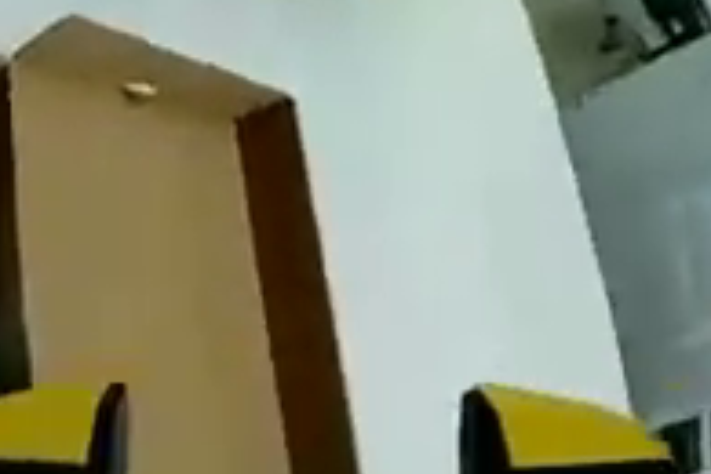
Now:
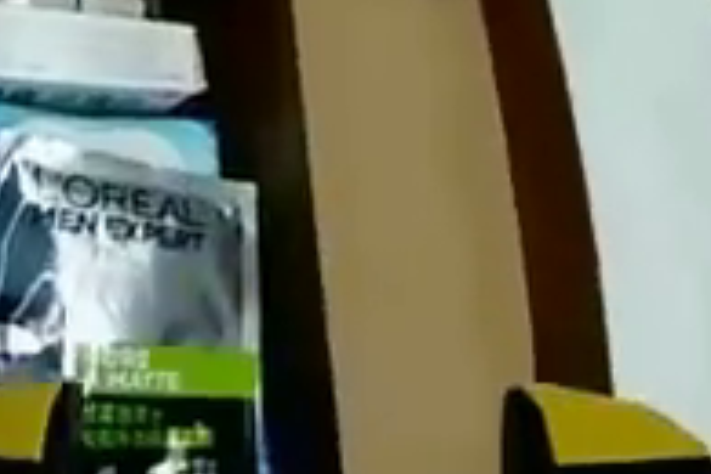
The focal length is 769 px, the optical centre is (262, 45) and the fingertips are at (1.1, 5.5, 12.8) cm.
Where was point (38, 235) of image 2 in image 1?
out of view
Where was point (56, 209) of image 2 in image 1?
out of view
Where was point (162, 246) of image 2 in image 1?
out of view
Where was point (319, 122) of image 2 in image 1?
[35, 285]
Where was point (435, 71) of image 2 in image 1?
[183, 215]
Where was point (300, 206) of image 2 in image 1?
[22, 360]
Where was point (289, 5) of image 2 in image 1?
[12, 174]
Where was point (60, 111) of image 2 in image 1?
out of view
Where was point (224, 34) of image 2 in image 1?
out of view
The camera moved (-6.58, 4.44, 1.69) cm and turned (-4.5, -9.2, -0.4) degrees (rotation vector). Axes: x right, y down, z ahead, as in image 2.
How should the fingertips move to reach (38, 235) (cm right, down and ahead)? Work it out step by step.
Match in image 1: out of view, so can't triangulate
Depth by eye ≈ 24.6 cm
Right of the camera ≈ -7.6 cm
Down from the camera ≈ 6.4 cm
Offset = (right, down, depth) - fingertips = (-7.6, 6.4, 24.6) - (1.1, 5.5, 12.8) = (-8.7, 0.9, 11.8) cm
If I closed now, would that point be between the fingertips? no
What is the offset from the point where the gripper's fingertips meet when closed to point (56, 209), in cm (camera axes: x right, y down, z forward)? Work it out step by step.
Match in image 1: out of view, so can't triangulate
Depth by eye ≈ 25.4 cm
Right of the camera ≈ -7.1 cm
Down from the camera ≈ 5.7 cm
Offset = (right, down, depth) - fingertips = (-7.1, 5.7, 25.4) - (1.1, 5.5, 12.8) = (-8.2, 0.2, 12.6) cm
If I closed now, would that point be between the fingertips? no
